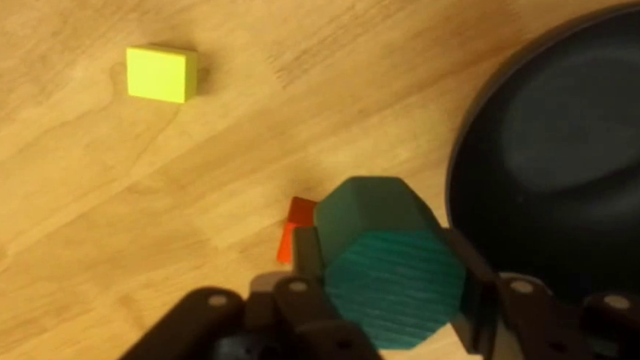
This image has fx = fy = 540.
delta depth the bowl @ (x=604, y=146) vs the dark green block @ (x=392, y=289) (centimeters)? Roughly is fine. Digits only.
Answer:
19
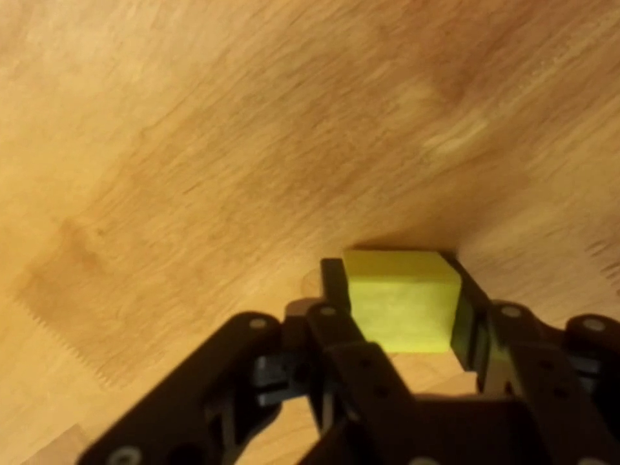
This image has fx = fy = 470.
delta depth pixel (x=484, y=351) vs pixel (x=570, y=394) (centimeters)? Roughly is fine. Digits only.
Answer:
4
